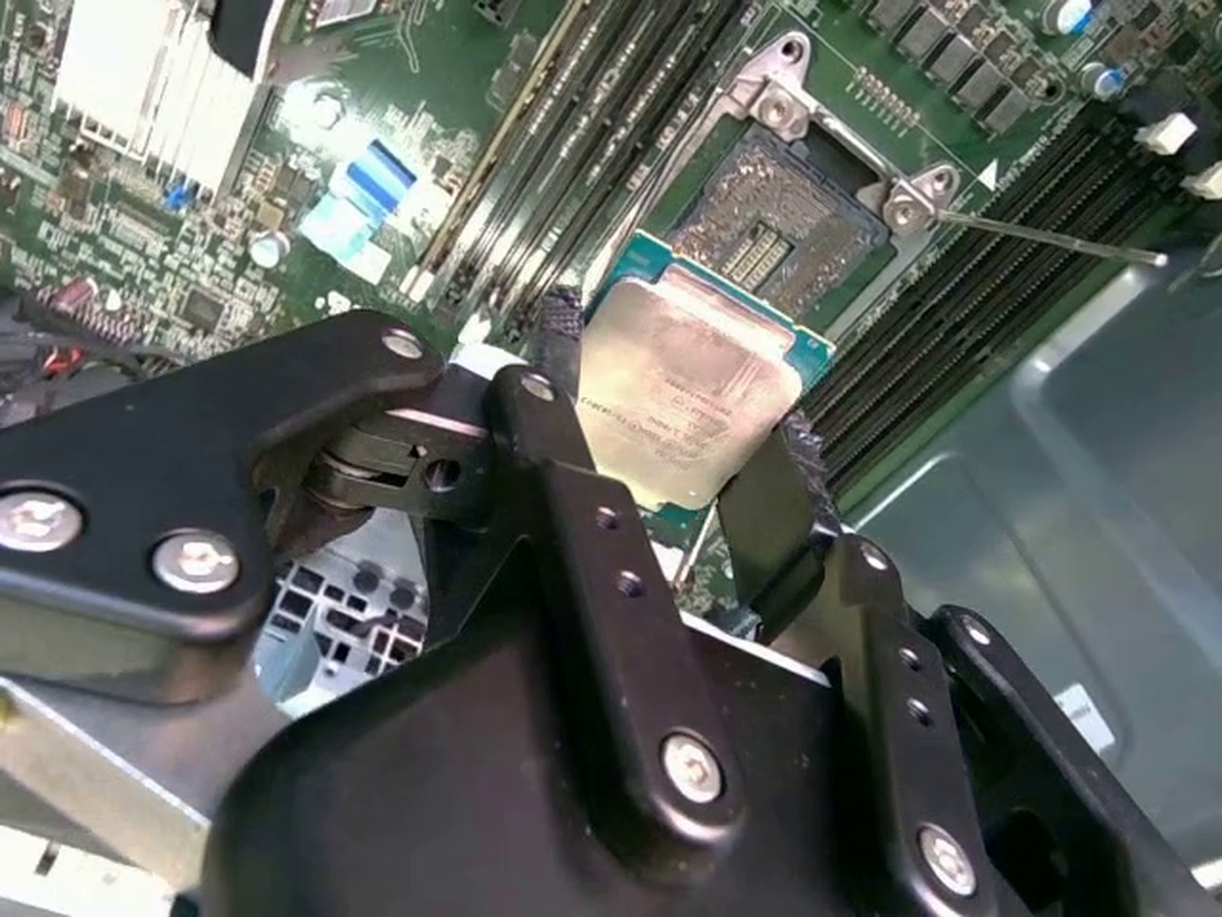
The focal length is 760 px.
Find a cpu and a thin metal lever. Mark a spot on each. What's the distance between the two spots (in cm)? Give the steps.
Cpu: at (701, 369), depth ≈ 14.2 cm
Thin metal lever: at (1054, 237), depth ≈ 21.3 cm
Offset in the image plane ≈ 11.9 cm
Depth offset = 21.3 - 14.2 = 7.1 cm
Total distance = √(offset in the image plane² + depth offset²) = √(11.9² + 7.1²) = 13.9 cm
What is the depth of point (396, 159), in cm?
21.0
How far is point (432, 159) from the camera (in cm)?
21.0
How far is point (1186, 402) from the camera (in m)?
0.189
